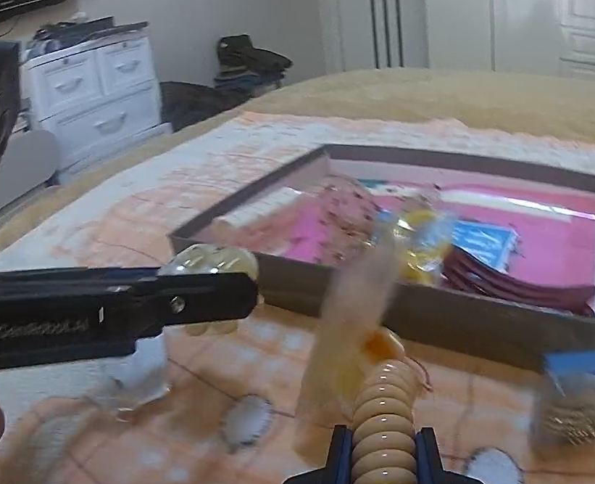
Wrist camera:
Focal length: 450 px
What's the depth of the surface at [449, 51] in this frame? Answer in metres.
2.435 metres

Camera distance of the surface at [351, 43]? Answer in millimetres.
3276 millimetres

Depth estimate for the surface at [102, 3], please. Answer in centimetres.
170.9 centimetres

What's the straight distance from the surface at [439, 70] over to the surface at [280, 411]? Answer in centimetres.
158.0 centimetres

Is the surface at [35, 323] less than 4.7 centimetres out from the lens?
no

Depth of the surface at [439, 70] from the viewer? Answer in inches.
59.4 inches

